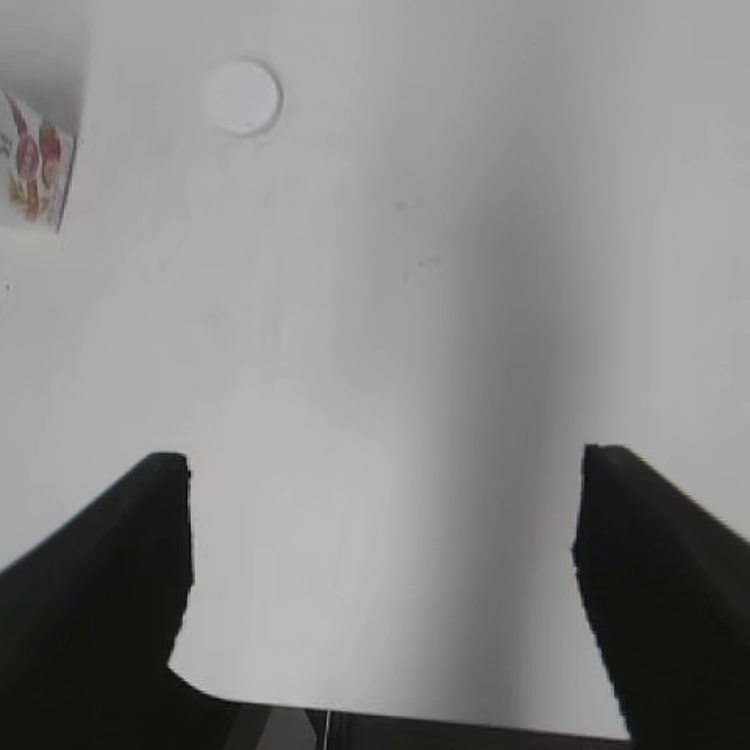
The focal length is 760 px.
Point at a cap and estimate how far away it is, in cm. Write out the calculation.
Location: (242, 97)
Endpoints: (203, 91), (282, 104)
Size in pixels = √((282 - 203)² + (104 - 91)²) = 80 px
Actual size ≈ 4.2 cm
Distance from the camera = focal length · actual size / size in pixels = 760 · 4.2 / 80 = 39.9 cm
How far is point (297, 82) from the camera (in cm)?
40.1
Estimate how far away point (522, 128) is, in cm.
39.7
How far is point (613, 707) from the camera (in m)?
0.385
